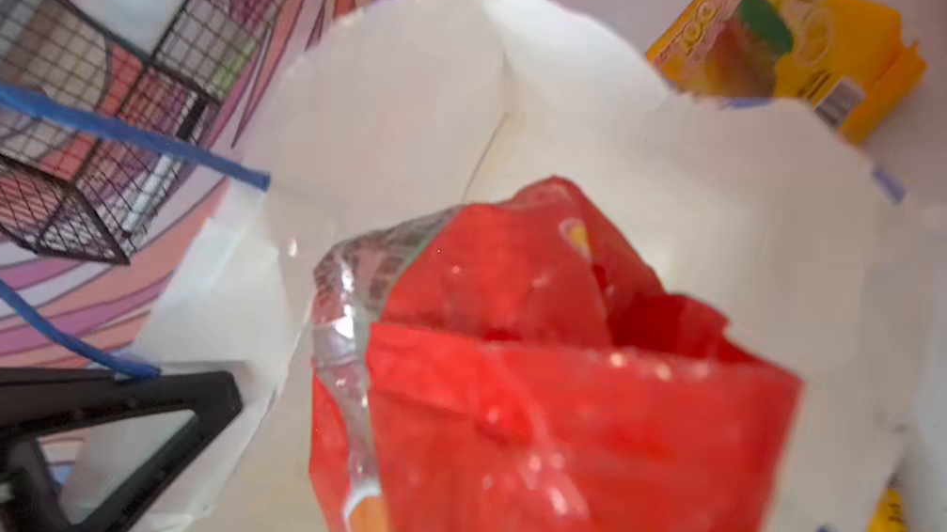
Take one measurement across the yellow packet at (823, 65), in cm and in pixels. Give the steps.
Real span ≈ 15.6 cm
Edges: (689, 5), (899, 99)
Apparent span = √((899 − 689)² + (99 − 5)²) = 230 px
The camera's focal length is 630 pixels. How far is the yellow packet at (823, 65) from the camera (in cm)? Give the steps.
Distance from the camera = focal length × real span ÷ apparent span = 630 × 15.6 ÷ 230 = 42.7 cm
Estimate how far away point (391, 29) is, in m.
0.203
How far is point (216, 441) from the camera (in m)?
0.225
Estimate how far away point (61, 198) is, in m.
0.484
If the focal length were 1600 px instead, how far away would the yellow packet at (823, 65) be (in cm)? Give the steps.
Distance from the camera = focal length × real span ÷ apparent span = 1600 × 15.6 ÷ 230 = 108.5 cm
